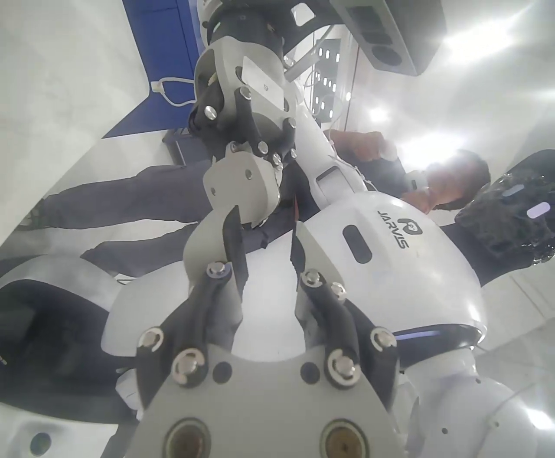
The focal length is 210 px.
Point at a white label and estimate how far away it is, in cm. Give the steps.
Pixel: (253, 76)
Edges: (242, 66), (283, 103)
Span in pixels = √((283 - 242)² + (103 - 66)²) = 55 px
Real span ≈ 3.7 cm
Depth = focal length · real span / span in pixels = 210 · 3.7 / 55 = 14.1 cm
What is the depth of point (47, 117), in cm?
24.7
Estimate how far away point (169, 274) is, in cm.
39.2
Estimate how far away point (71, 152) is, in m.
0.283
